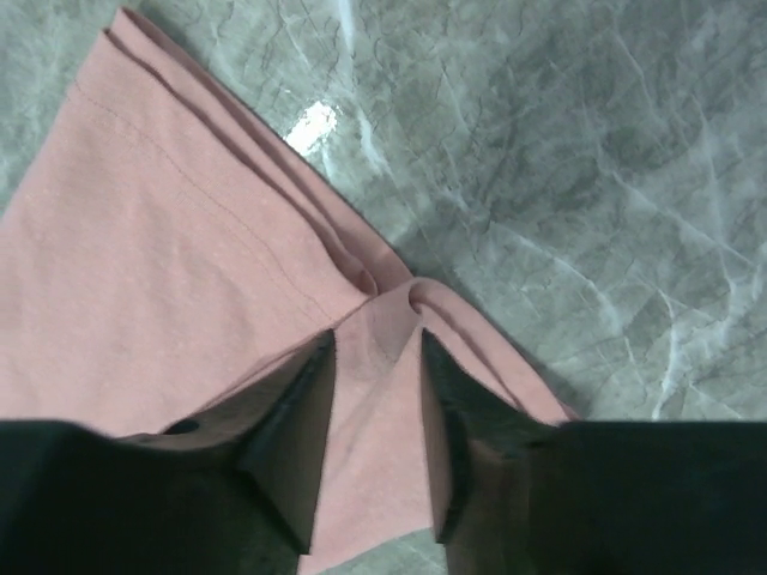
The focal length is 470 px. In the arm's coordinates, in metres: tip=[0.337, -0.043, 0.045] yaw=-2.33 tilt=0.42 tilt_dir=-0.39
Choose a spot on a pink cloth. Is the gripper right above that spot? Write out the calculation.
Pink cloth: at (176, 250)
Spot straight below the gripper: (391, 301)
Error right in the image: about -0.085 m
Error up in the image: about 0.013 m
Image right, in the arm's axes = (cos(yaw), sin(yaw)) = (cos(-2.33), sin(-2.33)) = (-0.688, -0.725)
Image up, in the arm's axes = (-sin(yaw), cos(yaw)) = (0.725, -0.688)
Move = error right * image right + error up * image up = -0.085 * (-0.688, -0.725) + 0.013 * (0.725, -0.688) = (0.068, 0.053) m
New position = tip + move = (0.337, -0.043) + (0.068, 0.053) = (0.405, 0.010) m
Distance to move = sqrt(0.068^2 + 0.053^2) = 0.086 m
Lined up (within 0.02 m)? 0.086 >= 0.02, so no
